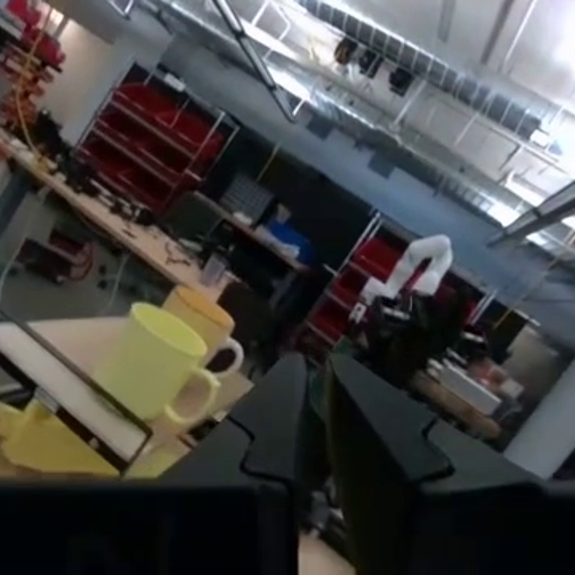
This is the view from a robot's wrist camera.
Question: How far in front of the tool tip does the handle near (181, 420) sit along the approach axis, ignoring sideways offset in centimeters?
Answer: 33.7

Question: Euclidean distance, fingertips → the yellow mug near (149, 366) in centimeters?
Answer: 39.4

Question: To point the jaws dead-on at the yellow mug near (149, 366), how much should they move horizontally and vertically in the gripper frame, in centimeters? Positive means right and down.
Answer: -12.8, 17.2

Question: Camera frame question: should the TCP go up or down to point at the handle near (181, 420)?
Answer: down

